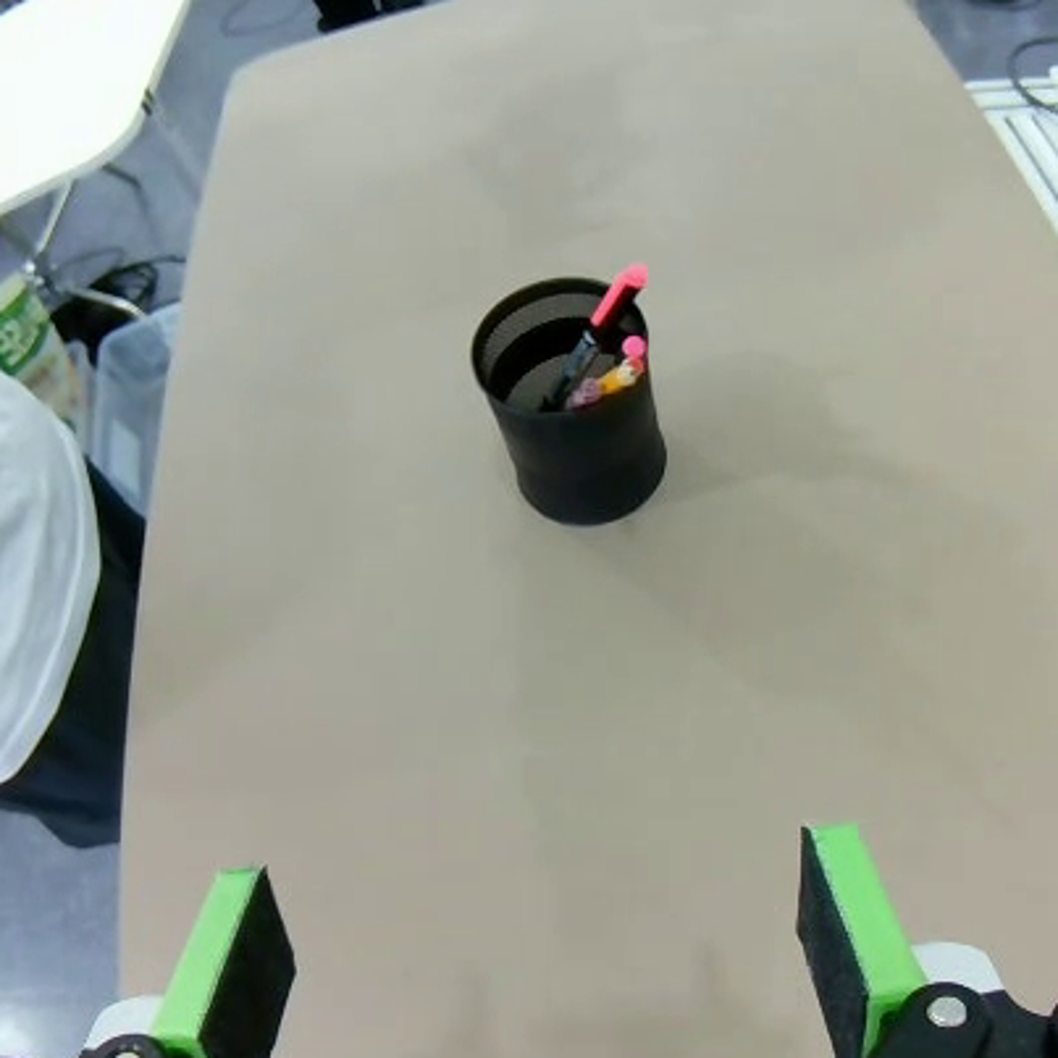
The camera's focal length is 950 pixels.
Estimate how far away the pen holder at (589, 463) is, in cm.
48.3
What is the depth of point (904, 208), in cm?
54.3
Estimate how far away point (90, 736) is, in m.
0.710
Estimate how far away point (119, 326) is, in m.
1.897
